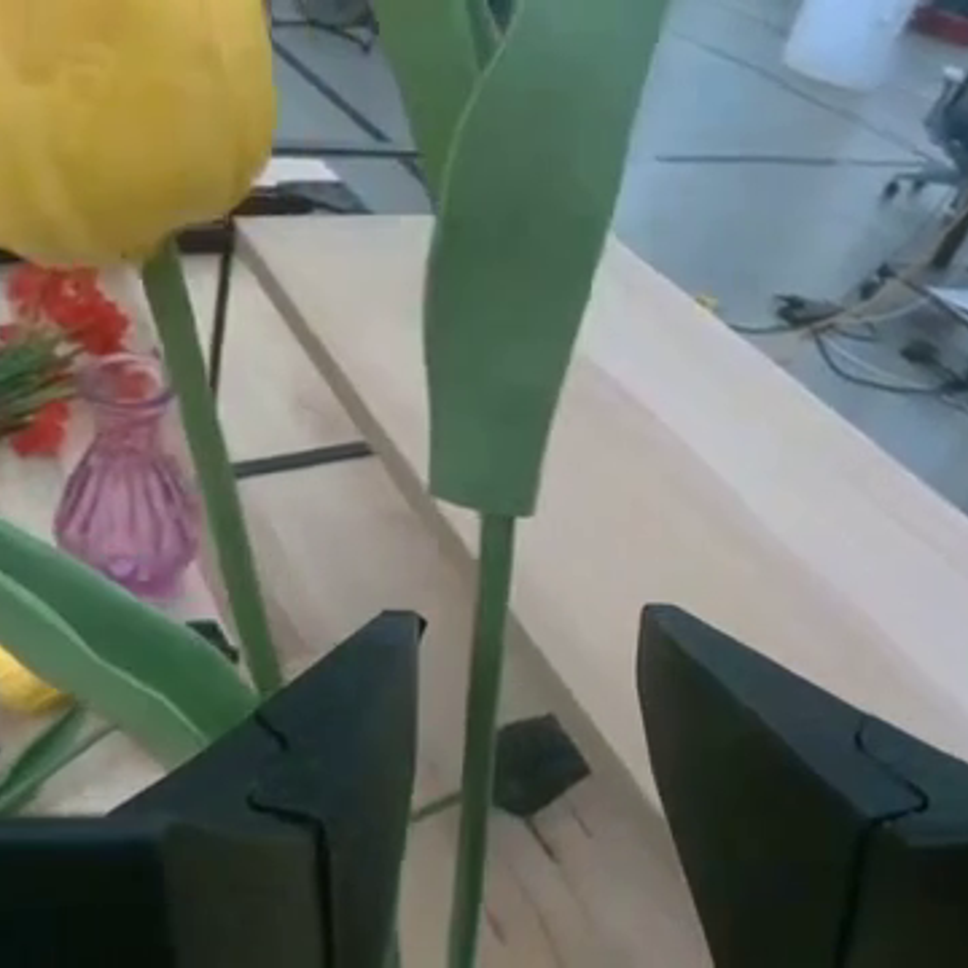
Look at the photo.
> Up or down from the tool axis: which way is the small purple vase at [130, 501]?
Down
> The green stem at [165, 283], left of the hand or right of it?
Left
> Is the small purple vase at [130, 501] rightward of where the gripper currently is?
No
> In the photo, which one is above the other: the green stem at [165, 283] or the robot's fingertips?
The green stem at [165, 283]
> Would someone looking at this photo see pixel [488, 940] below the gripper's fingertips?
Yes
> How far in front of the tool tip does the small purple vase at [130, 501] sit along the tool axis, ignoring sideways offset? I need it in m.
Roughly 0.239 m
